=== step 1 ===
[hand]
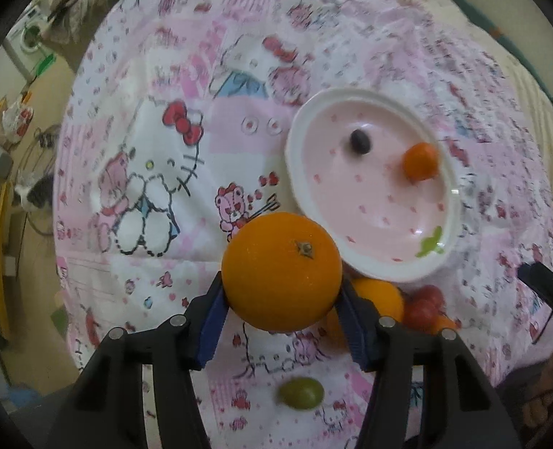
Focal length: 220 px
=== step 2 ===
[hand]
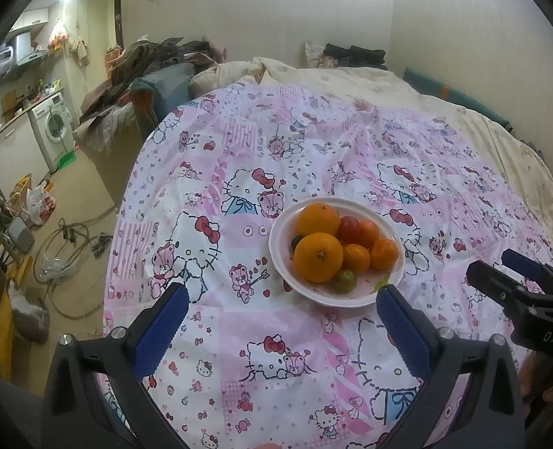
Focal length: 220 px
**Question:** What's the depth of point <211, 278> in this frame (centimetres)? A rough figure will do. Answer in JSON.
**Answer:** {"estimate_cm": 26}

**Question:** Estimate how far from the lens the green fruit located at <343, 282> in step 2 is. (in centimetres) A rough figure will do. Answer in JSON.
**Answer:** {"estimate_cm": 26}

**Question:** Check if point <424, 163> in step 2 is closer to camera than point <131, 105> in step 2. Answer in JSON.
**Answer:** {"estimate": true}

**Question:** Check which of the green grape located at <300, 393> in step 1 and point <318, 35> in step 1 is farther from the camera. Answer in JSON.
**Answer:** {"estimate": "point <318, 35> in step 1"}

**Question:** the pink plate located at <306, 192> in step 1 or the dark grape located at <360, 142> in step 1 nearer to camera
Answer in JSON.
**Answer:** {"estimate": "pink plate"}

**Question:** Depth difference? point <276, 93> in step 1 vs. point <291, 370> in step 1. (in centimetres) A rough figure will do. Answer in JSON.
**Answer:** {"estimate_cm": 5}

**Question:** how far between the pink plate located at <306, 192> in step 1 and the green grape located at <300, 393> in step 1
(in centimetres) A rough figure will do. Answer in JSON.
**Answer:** {"estimate_cm": 15}

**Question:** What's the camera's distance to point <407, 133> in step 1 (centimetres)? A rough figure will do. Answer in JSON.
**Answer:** {"estimate_cm": 21}

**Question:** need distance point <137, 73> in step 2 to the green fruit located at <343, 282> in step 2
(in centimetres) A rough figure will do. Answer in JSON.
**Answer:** {"estimate_cm": 93}

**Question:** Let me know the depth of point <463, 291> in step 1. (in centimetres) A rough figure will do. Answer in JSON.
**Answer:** {"estimate_cm": 18}

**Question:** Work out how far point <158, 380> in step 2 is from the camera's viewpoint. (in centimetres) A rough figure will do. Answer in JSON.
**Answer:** {"estimate_cm": 16}

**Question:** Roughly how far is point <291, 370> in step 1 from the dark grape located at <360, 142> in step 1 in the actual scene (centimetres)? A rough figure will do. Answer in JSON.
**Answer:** {"estimate_cm": 21}

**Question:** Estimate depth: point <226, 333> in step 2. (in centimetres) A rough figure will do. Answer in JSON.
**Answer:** {"estimate_cm": 22}

